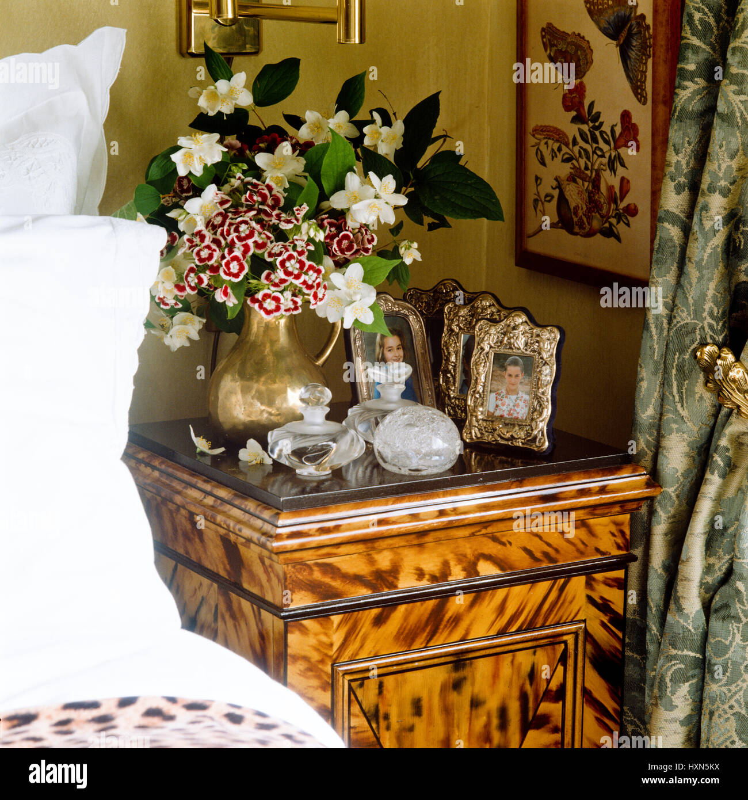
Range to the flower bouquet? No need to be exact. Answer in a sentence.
The flower bouquet appears at a camera distance of 1.5 m.
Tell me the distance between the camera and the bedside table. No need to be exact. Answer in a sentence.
From where the picture was taken, the bedside table is about 1.4 m away.
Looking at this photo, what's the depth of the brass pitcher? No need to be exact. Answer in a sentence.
The scene depth at the brass pitcher is 1.5 m.
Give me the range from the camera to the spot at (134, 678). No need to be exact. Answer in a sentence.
From the lens, the spot at (134, 678) is about 1.2 m away.
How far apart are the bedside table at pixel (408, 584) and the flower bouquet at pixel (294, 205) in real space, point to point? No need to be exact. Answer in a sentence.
Measured in 3D, the distance from the bedside table at pixel (408, 584) to the flower bouquet at pixel (294, 205) is 0.4 m.
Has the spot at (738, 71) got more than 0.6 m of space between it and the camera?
Yes
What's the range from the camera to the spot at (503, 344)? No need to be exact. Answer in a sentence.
Measured from the camera, the spot at (503, 344) is 1.5 m away.
